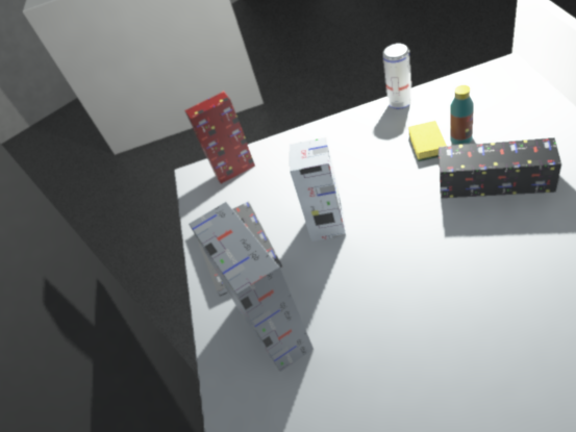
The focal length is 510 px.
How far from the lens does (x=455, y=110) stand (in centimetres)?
99.2

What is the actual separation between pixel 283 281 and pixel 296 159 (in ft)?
0.839

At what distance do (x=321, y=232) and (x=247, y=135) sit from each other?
1.907 m

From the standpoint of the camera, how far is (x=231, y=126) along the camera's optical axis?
1069 mm

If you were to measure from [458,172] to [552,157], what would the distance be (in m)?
0.155

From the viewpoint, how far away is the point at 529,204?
90.4cm

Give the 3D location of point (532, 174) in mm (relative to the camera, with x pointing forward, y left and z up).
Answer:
(885, -427, 72)

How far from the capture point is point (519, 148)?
0.908 m

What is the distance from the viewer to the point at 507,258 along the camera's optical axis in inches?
33.02

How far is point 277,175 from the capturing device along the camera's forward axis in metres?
1.119

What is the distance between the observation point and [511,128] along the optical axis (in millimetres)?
1044

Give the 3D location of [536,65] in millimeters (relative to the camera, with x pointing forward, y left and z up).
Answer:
(1137, -550, 332)

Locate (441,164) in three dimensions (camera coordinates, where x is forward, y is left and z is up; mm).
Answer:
(926, -278, 92)

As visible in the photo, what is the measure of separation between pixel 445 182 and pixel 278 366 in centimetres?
44.9

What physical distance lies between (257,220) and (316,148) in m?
0.226

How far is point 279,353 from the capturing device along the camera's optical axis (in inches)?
30.13

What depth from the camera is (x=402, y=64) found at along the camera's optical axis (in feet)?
3.571
